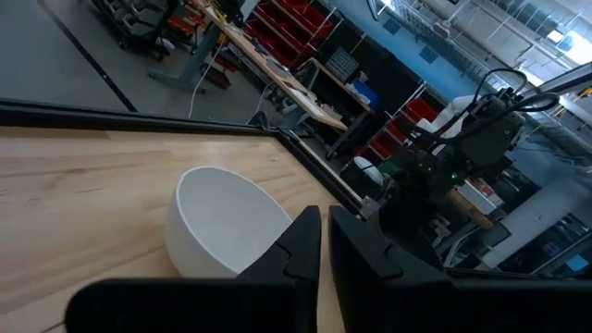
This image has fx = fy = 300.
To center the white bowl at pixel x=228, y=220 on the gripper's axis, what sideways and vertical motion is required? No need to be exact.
Left: 9 cm / down: 12 cm
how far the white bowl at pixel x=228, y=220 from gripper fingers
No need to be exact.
Roughly 26 cm
